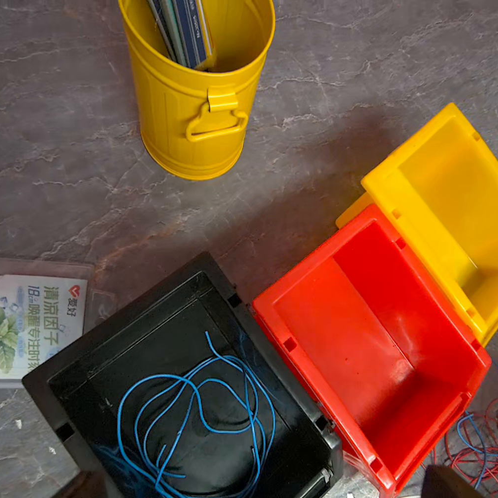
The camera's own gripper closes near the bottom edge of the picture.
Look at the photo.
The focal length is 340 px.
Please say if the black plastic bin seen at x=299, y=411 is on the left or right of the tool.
Looks like right.

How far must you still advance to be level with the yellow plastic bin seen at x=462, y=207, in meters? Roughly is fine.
0.26m or so.

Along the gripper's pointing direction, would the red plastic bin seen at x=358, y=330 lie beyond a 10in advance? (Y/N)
N.

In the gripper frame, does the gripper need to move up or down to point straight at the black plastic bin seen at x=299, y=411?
It's down.

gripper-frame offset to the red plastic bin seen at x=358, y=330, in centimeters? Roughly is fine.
Go 9cm to the right, 8cm down and 20cm forward.

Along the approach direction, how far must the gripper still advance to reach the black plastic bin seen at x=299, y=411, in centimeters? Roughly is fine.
Roughly 10cm ahead of the tips.

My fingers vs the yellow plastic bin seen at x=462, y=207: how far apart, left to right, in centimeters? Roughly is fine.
About 19cm to the right, I think.

